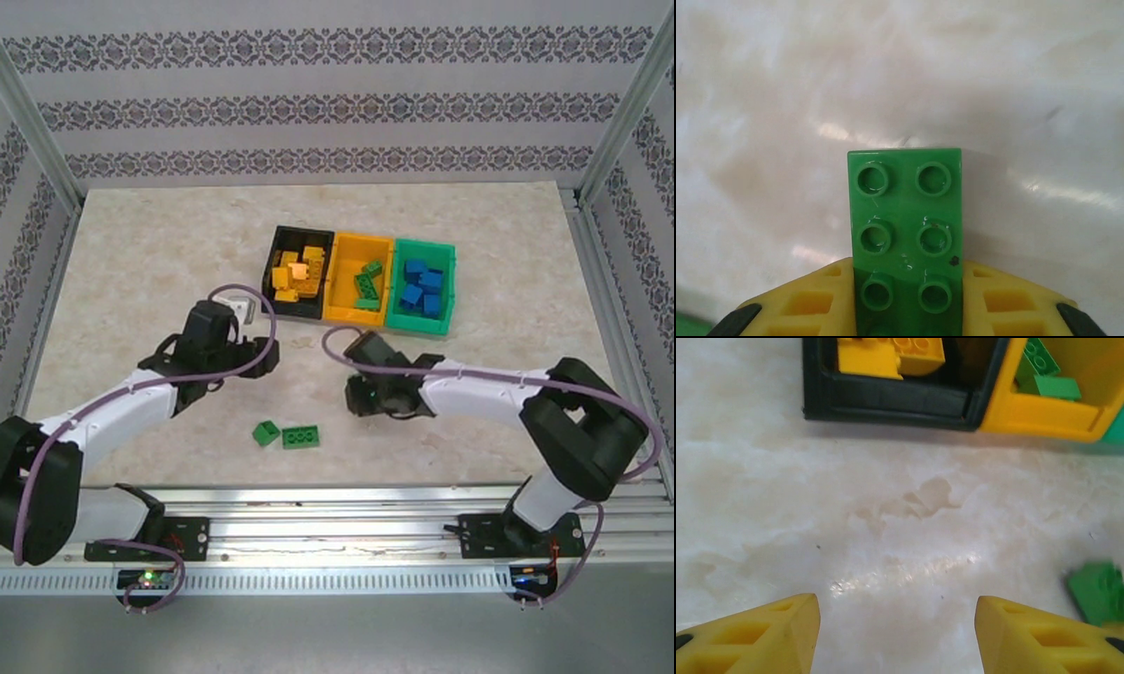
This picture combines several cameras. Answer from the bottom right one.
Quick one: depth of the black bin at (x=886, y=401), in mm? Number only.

172

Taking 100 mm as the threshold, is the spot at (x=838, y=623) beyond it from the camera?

yes

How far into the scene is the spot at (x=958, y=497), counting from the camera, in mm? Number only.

211

